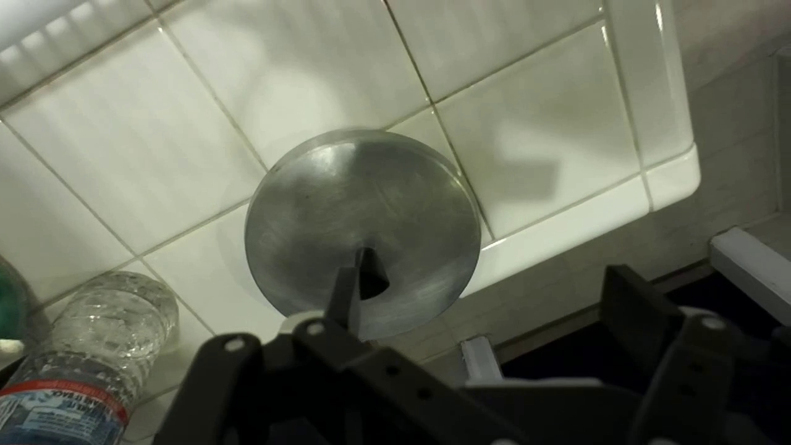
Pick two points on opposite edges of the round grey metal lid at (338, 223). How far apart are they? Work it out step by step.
True size ≈ 14.8 cm
Opposite edges: (253, 198), (475, 264)
Size in the image = √((475 − 253)² + (264 − 198)²) = 232 px
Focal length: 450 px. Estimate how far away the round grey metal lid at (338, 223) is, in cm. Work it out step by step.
Depth = focal length × true size / size in the image = 450 × 14.8 / 232 = 28.7 cm
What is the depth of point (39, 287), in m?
0.32
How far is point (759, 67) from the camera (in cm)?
122.9
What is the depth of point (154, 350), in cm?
29.6
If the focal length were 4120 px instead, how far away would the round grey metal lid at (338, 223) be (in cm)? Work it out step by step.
Depth = focal length × true size / size in the image = 4120 × 14.8 / 232 = 262.8 cm
